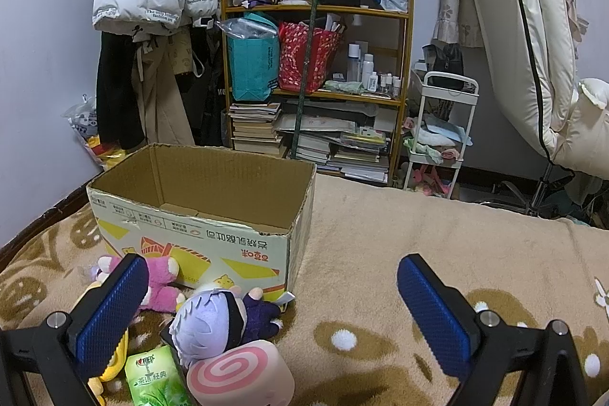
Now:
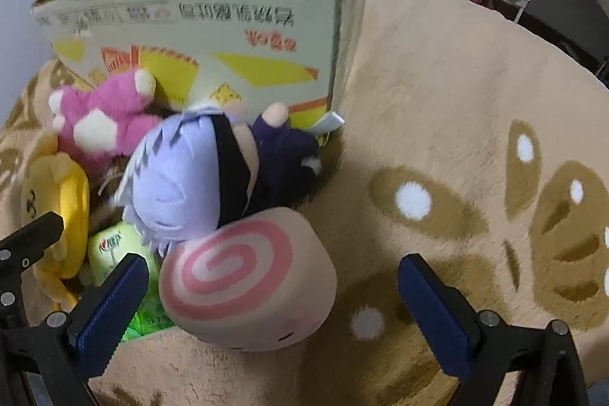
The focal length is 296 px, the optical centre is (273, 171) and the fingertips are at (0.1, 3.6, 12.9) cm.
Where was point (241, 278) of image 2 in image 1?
[239, 372]
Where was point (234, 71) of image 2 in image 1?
[232, 269]
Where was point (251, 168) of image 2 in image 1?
[244, 321]
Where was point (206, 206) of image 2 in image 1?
[221, 338]
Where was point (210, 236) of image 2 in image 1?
[221, 355]
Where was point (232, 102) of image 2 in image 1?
[228, 285]
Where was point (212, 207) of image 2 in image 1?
[223, 340]
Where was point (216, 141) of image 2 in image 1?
[227, 305]
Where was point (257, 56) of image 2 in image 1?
[246, 262]
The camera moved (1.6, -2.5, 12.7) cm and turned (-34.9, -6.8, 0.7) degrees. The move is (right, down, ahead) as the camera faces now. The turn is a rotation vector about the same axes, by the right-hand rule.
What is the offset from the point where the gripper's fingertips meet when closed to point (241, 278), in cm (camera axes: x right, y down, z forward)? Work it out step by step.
In image 1: (239, 372)
Lens distortion: too large to triangulate
Depth by eye ≈ 11.4 cm
Right of the camera ≈ -1.3 cm
Down from the camera ≈ 4.4 cm
From the fingertips = (right, down, depth) - fingertips = (-1.3, 4.4, 11.4) - (0.1, 3.6, 12.9) = (-1.4, 0.8, -1.5) cm
Would closing now pinch that exact spot? yes
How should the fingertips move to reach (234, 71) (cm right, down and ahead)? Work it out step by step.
In image 1: (232, 269)
Lens distortion: small
Corrected for the turn = (232, 269) rotated by (34.9, 6.8, -0.7) degrees = (269, 83)
Shift in x = 269 - 234 = 35 px
Pixels from centre = 269 - 273 = -4 px
Depth = (focal length × move right - pixels from centre × move ahead) / shift = (296 × 1.6 - (-4) × 12.7) / 35 = (473.6 - (-50.8)) / 35 = 524.4 / 35 = 15.0 cm
Right of the camera ≈ -2.0 cm
Down from the camera ≈ -5.3 cm
From the fingertips = (right, down, depth) - fingertips = (-2.0, -5.3, 15.0) - (0.1, 3.6, 12.9) = (-2.1, -8.9, 2.1) cm
Would closing now pinch that exact spot? no
